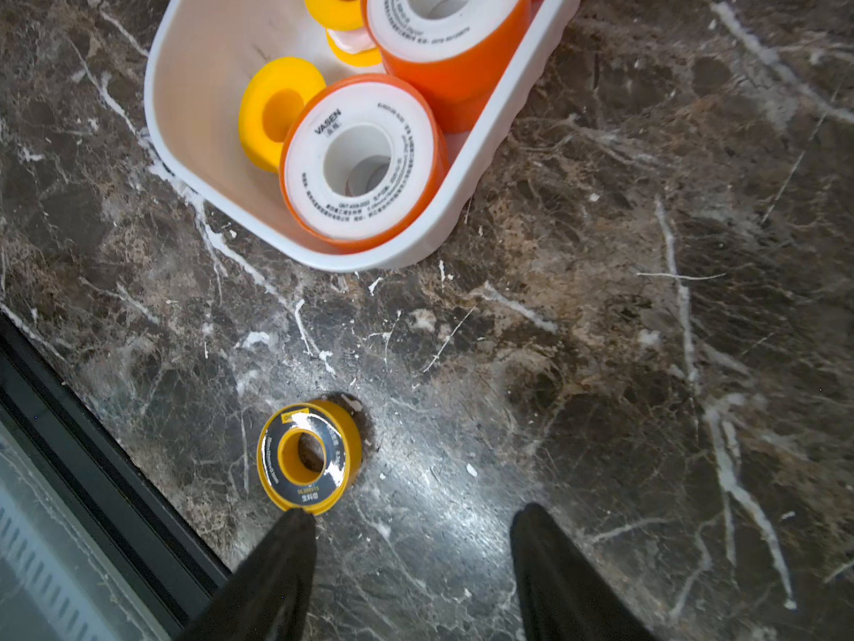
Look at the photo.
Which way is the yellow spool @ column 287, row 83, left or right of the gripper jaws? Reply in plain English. Horizontally, the yellow spool @ column 287, row 83 is offset from the gripper to the left.
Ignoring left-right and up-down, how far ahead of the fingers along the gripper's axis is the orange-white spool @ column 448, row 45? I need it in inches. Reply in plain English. For the fingertips to be even with the orange-white spool @ column 448, row 45, the arm must advance 4.4in.
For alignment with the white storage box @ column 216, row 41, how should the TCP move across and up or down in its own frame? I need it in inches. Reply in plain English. The alignment correction needed for the white storage box @ column 216, row 41 in the tool frame is 4.1in left and 4.9in up.
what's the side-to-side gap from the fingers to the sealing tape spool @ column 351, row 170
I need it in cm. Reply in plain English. Laterally, the sealing tape spool @ column 351, row 170 lies away from the gripper tips by 3.1cm left.
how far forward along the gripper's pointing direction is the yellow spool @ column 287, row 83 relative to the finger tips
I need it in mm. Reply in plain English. Projected onto the approach axis, the distance from the fingertips to the yellow spool @ column 287, row 83 comes to 163mm.
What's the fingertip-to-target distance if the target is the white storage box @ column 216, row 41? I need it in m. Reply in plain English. Right now, the white storage box @ column 216, row 41 is 0.228m from the gripper tips.
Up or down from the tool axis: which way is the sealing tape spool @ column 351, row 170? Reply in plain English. For pointing at the sealing tape spool @ column 351, row 170, the required vertical shift in the gripper's own frame is up.
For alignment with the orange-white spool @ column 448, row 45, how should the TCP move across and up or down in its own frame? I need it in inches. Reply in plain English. In the gripper's frame, pointing the fingers straight at the orange-white spool @ column 448, row 45 calls for a shift of 0.5in right and 4.5in up.
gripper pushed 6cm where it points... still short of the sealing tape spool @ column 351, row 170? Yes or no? yes
